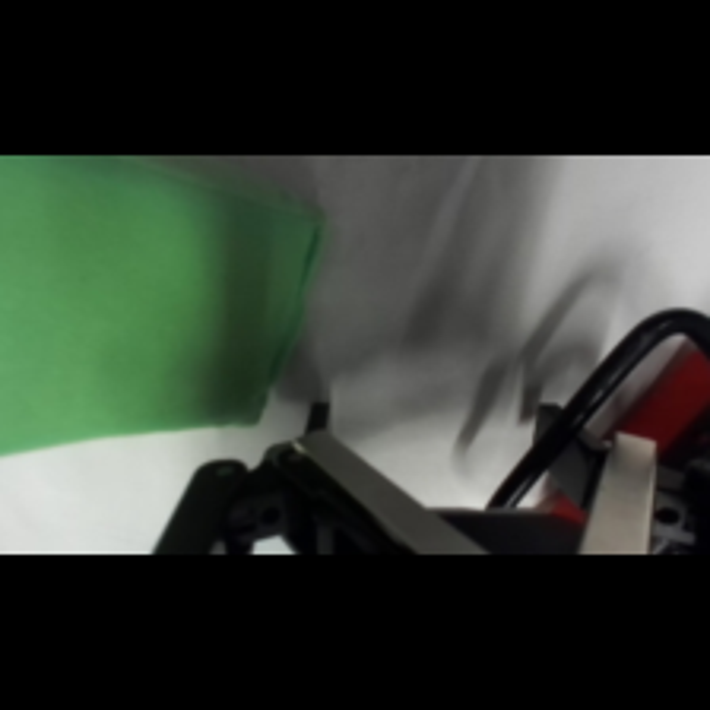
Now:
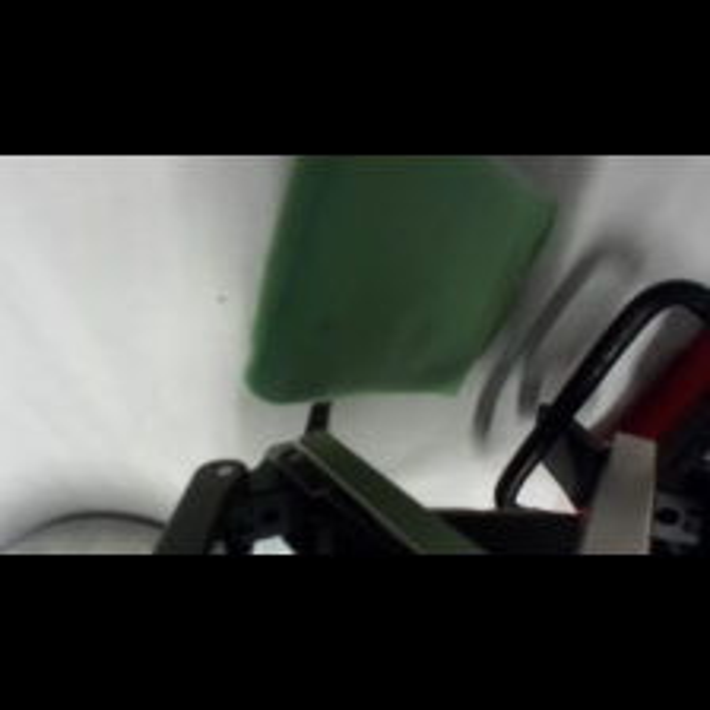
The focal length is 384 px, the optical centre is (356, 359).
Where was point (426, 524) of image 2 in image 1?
on the gripper
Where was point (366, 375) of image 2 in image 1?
[68, 422]
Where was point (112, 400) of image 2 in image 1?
out of view
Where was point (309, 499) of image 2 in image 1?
on the gripper
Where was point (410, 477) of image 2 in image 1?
hidden
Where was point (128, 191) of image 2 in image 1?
out of view
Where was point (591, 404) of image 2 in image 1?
[426, 419]
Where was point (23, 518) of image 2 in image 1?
out of view
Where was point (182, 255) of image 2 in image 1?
out of view
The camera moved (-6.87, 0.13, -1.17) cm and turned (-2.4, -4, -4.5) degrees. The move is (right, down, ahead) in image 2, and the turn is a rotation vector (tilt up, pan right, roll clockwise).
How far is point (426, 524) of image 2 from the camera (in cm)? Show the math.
Match in image 1: it moves with the camera, so can't triangulate
Depth: about 7.6 cm
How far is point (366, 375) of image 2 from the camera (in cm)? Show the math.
Match in image 1: (68, 422)
Lens distortion: small
With the camera's turn undone = (68, 422) rotated by (2.4, 4, 4.5) degrees = (106, 382)
Parallax in x = 106 - 366 = -260 px
Pixels from centre = 106 - 356 = -250 px
Depth = (focal length * move right - pixels from centre * move ahead) / parallax = (384 * (-6.87) - (-250) * (-1.17)) / (-260) = (-2638.08 - 292.5) / (-260) = -2930.58 / (-260) = 11.3 cm
